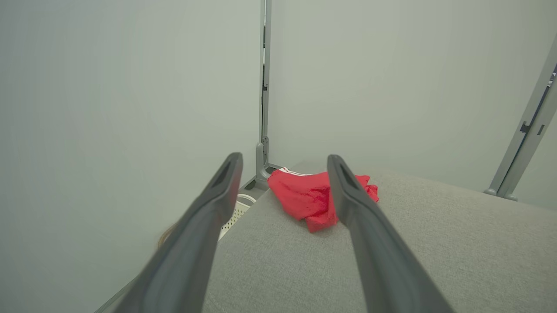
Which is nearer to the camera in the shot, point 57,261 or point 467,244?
point 467,244

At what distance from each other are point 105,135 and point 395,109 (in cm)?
91.1

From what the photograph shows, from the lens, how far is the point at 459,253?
31.8 cm

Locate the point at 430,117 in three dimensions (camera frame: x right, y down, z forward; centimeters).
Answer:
(56.7, -11.9, 77.8)

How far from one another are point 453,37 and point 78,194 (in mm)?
1104

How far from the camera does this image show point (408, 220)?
383mm

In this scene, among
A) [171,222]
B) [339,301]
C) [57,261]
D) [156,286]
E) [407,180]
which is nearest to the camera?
[156,286]

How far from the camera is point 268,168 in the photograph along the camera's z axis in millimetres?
1200

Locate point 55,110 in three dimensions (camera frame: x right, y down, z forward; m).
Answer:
(-0.369, -0.064, 0.336)

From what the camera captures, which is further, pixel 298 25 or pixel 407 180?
pixel 298 25

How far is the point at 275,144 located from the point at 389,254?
107.3 cm

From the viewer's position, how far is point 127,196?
1.594ft

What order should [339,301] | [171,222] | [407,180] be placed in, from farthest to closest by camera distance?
[171,222] > [407,180] > [339,301]

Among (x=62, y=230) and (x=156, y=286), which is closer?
(x=156, y=286)

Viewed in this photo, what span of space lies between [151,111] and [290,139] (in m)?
0.688

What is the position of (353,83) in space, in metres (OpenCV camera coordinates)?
(0.308, -0.268, 0.860)

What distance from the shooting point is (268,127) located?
3.667 feet

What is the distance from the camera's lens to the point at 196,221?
0.229ft

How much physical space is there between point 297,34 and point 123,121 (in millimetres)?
748

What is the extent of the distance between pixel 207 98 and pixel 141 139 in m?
0.239

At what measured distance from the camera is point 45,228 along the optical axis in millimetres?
350

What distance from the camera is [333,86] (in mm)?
900

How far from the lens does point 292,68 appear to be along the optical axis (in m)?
0.955
